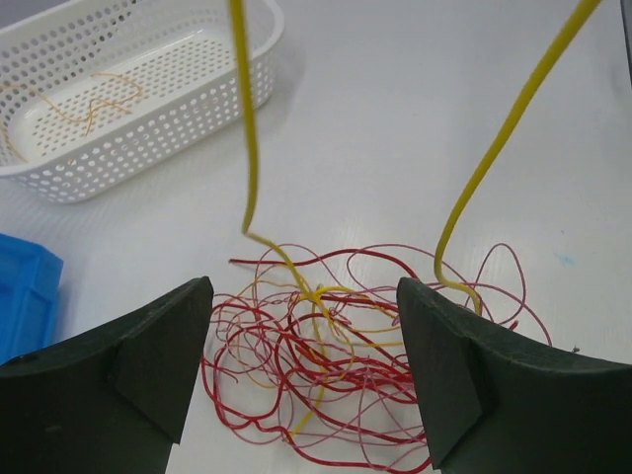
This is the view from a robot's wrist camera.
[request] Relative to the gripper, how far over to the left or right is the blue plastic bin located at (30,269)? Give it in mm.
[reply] left: 235
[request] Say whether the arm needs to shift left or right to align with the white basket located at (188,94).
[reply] left
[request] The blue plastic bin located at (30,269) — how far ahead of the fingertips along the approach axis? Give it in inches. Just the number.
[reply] 4.1
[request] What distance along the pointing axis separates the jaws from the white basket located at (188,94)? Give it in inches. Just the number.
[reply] 10.3
